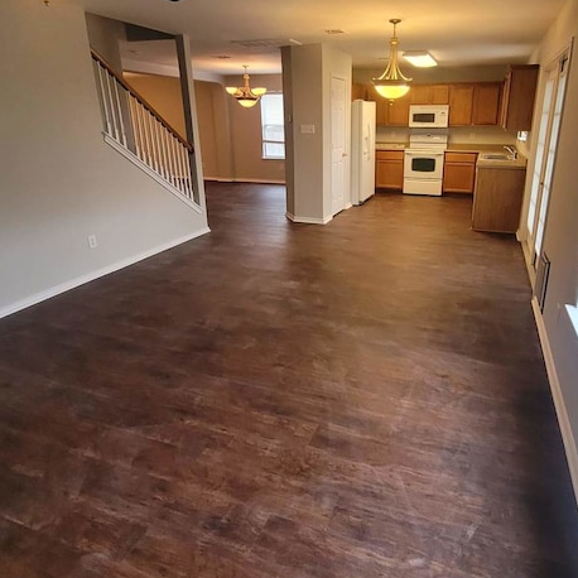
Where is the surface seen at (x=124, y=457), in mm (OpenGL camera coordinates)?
(-760, -781, -2134)

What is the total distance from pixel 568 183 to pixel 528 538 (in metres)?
2.10

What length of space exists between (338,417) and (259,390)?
0.52 meters

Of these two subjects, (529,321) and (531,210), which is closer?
(529,321)

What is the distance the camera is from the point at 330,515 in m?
1.75

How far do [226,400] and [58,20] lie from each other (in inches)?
141

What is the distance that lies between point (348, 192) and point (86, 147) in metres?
4.29

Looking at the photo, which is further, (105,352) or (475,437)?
(105,352)

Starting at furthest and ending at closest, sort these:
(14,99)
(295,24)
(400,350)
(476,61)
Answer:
1. (476,61)
2. (295,24)
3. (14,99)
4. (400,350)

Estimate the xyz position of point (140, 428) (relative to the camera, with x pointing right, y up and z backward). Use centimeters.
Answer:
(-75, -71, -231)

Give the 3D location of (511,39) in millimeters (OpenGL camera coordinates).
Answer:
(2852, 3192, -4779)

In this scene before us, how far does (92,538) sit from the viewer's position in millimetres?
1759

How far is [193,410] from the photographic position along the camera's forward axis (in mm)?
2415

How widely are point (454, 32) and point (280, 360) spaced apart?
4.32 metres

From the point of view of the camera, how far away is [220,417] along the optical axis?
2.35m

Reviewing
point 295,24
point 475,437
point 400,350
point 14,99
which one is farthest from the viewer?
point 295,24

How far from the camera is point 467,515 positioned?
66.4 inches

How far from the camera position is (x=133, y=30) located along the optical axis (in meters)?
5.03

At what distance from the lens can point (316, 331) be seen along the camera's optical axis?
319 centimetres

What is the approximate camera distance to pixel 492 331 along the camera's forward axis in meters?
3.04

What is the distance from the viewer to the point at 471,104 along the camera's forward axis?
7.37 metres

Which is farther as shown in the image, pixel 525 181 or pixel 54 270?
pixel 525 181

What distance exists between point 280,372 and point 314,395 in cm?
32
